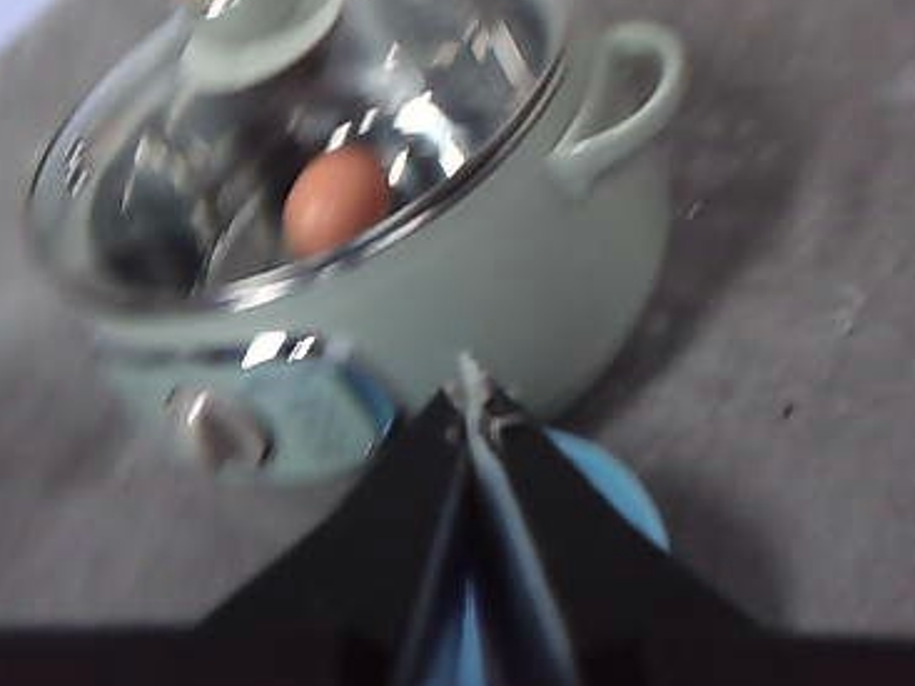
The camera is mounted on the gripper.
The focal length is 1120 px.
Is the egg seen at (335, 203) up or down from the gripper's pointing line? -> down
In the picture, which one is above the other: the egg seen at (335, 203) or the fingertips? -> the egg seen at (335, 203)
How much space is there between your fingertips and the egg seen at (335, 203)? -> 13.6in
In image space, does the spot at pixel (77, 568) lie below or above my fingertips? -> below
